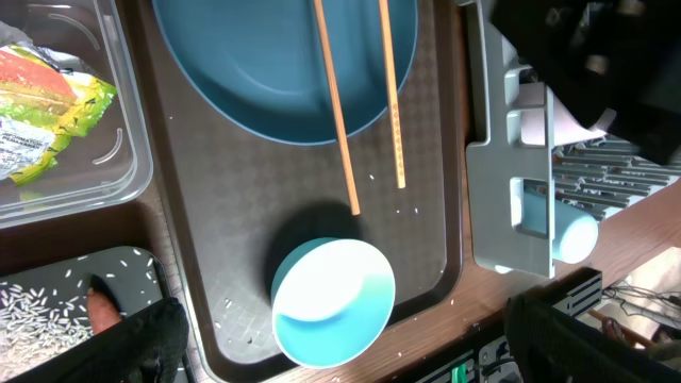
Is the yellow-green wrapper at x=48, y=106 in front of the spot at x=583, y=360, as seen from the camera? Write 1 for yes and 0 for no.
0
